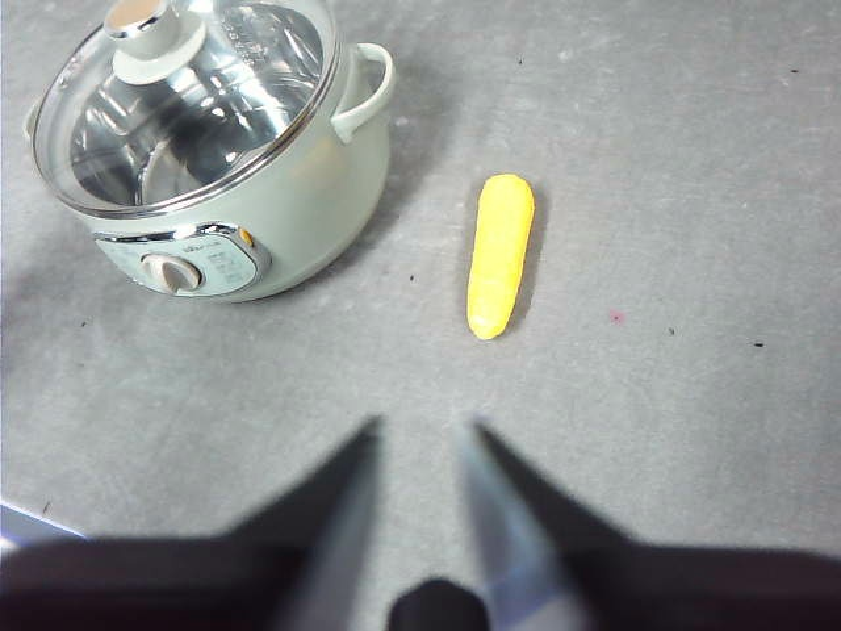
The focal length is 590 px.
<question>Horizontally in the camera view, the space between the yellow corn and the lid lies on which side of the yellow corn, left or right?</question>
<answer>left</answer>
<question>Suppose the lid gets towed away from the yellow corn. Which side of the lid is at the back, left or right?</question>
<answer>right</answer>
